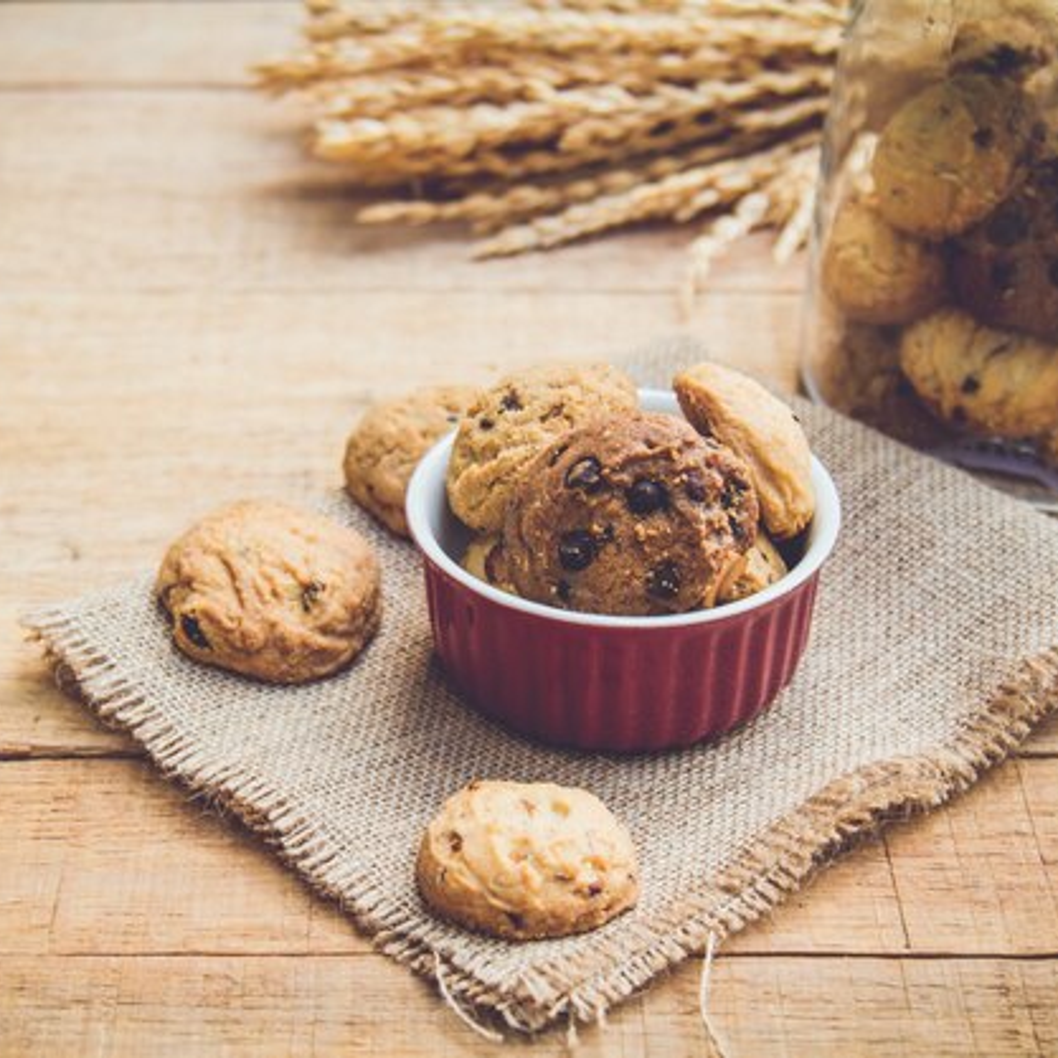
| gripper opening for the pale cookie at pixel 270,592 (centimetres) | 4.9 |
| est. length of the white rim of bowl at pixel 625,622 (centimetres) | 8.7 |
| the pale cookie at pixel 270,592 depth value (centimetres) | 58.2 |
